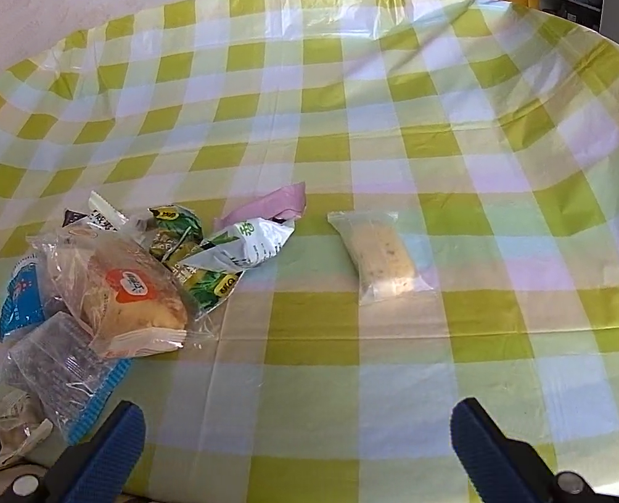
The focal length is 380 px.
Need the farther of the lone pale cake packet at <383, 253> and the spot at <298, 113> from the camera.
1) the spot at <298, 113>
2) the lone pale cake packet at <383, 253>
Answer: 1
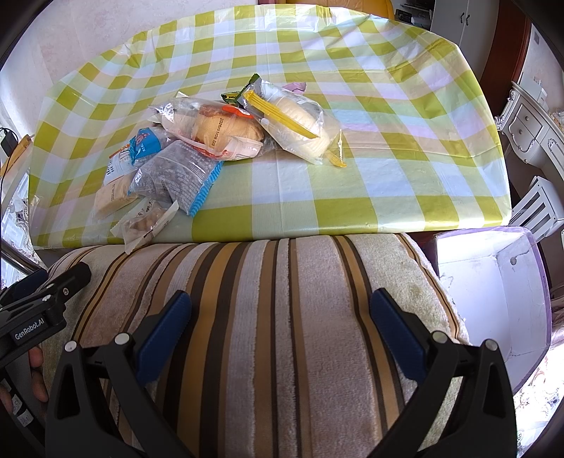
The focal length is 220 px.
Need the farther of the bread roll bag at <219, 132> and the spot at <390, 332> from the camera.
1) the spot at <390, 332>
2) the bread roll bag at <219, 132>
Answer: 2
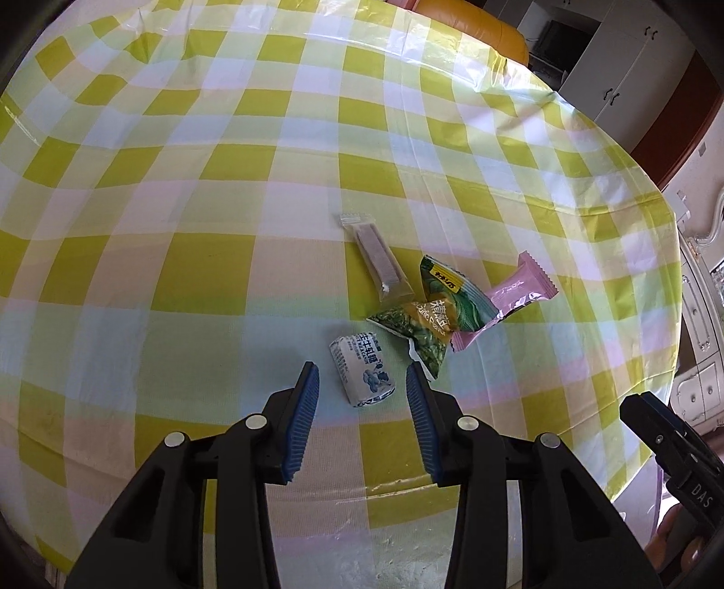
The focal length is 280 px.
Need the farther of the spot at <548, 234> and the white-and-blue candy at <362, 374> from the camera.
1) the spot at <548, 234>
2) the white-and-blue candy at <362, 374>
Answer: 1
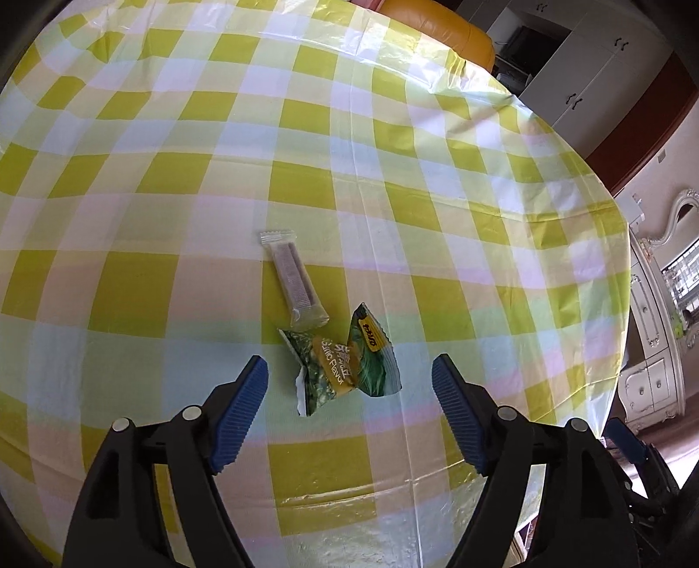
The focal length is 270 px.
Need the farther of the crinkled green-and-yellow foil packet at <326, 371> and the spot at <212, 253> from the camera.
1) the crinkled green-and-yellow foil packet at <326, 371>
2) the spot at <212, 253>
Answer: 2
